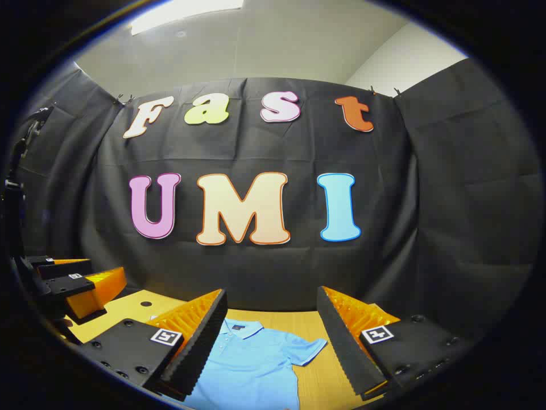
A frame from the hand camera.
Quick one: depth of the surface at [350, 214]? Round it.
Depth: 27 inches.
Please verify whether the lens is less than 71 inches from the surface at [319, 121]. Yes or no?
Yes.
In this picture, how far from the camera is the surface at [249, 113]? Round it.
31 inches, roughly.
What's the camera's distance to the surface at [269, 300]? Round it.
About 26 inches from the camera.
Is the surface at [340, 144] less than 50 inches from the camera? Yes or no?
Yes.
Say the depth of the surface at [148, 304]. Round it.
Its depth is about 21 inches.
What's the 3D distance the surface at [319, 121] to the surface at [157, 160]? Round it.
Around 31 inches, point to point.
